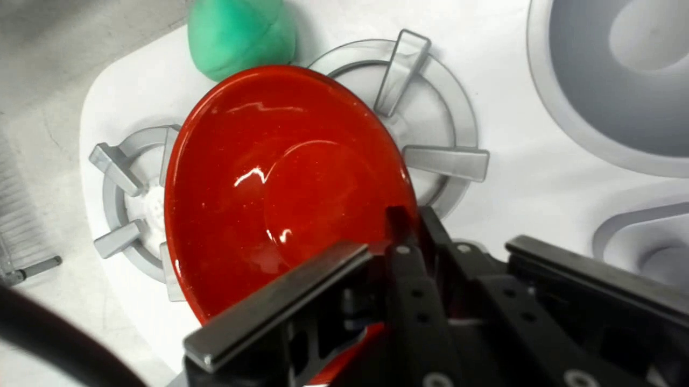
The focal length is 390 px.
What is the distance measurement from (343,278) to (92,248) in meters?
1.085

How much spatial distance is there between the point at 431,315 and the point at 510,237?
8.09 inches

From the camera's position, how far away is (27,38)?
0.912 metres

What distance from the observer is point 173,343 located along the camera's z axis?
0.353m

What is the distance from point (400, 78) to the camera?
0.815 feet

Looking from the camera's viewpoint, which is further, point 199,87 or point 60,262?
point 60,262

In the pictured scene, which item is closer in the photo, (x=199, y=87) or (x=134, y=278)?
(x=199, y=87)

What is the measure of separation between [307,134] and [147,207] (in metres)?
0.190

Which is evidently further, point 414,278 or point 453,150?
point 453,150

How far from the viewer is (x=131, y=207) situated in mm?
343

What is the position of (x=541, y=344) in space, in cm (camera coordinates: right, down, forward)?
(3.7, 2.8, 7.5)

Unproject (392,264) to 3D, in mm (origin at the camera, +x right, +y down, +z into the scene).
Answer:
(14, 20, 111)

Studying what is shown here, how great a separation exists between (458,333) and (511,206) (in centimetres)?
19.6

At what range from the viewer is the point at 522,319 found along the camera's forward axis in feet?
0.276

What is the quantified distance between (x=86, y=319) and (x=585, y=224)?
120.0 cm

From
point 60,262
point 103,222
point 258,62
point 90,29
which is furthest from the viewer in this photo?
point 60,262

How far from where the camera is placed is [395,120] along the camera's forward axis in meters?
0.261

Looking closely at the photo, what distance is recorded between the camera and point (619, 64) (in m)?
0.250

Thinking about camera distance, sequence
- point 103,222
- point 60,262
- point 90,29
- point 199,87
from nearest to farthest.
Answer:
point 199,87 → point 103,222 → point 90,29 → point 60,262

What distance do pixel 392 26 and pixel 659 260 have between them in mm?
210

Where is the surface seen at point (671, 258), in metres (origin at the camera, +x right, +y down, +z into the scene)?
(0.180, 0.035, 0.218)

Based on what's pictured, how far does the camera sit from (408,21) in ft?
0.841

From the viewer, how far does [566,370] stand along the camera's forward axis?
0.068m
